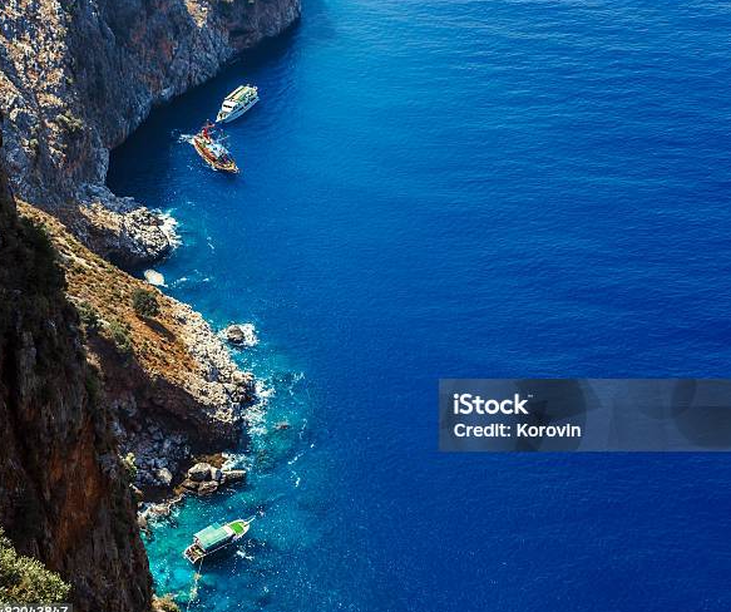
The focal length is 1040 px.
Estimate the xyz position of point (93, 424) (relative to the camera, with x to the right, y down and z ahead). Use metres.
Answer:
(-15.88, 6.92, 60.77)

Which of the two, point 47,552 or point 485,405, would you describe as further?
point 485,405

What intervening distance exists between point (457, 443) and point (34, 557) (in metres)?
37.2

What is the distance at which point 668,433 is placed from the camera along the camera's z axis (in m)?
79.7

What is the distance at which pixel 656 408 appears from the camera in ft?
252

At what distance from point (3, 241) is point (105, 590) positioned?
813 inches

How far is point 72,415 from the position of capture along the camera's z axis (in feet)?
188

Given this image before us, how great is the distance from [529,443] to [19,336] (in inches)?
1527

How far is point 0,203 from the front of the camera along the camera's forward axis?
57005mm

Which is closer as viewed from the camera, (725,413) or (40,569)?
(40,569)

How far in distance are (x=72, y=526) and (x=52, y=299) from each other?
12618 millimetres

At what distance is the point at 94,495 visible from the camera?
60.2 m

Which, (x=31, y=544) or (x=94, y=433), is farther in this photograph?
(x=94, y=433)

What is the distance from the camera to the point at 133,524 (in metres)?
66.9

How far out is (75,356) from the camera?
5978cm

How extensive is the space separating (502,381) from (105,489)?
85.3ft

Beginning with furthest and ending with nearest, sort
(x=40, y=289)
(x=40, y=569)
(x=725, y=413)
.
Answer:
1. (x=725, y=413)
2. (x=40, y=289)
3. (x=40, y=569)

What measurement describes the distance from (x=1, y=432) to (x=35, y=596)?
9.28 metres

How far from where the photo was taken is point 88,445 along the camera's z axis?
59.7m

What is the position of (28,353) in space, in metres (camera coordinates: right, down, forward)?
(-17.43, 2.43, 53.82)

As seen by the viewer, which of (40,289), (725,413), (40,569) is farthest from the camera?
(725,413)

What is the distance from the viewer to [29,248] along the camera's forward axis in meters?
57.8

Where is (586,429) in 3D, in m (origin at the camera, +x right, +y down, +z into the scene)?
(15.07, 8.43, 70.92)
